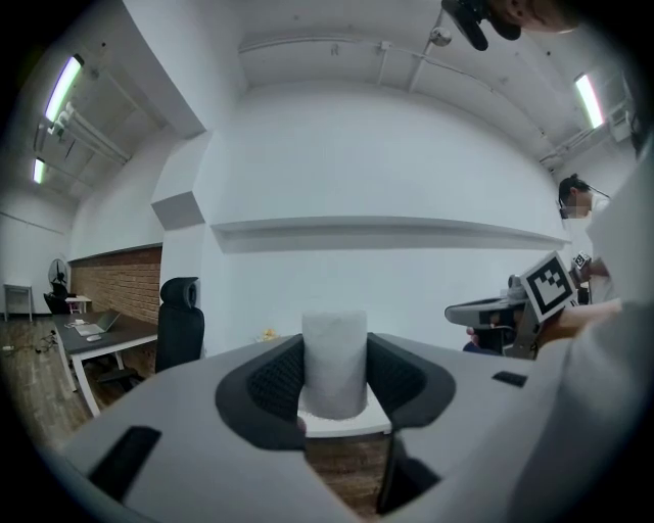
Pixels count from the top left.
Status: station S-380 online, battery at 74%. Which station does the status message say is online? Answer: Station S-380 is online.
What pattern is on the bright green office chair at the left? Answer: The office chair is black, not green.
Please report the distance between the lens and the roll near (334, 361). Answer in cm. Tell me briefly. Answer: Around 9.6cm.
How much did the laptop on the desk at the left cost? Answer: The photo can't show what the laptop cost.
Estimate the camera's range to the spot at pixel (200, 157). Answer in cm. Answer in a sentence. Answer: I'd estimate 63.7cm.
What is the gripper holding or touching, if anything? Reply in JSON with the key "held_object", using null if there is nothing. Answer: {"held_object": "white paper roll"}
